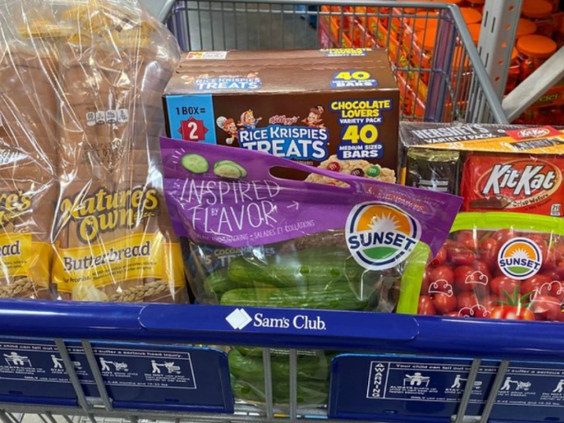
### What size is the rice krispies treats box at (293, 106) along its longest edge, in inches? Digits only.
8.8

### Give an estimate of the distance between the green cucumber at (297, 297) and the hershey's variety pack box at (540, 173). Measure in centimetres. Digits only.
28.0

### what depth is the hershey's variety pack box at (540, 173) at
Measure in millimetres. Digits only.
958

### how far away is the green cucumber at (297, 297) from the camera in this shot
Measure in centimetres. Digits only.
88.4

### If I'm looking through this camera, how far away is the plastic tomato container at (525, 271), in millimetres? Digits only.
910

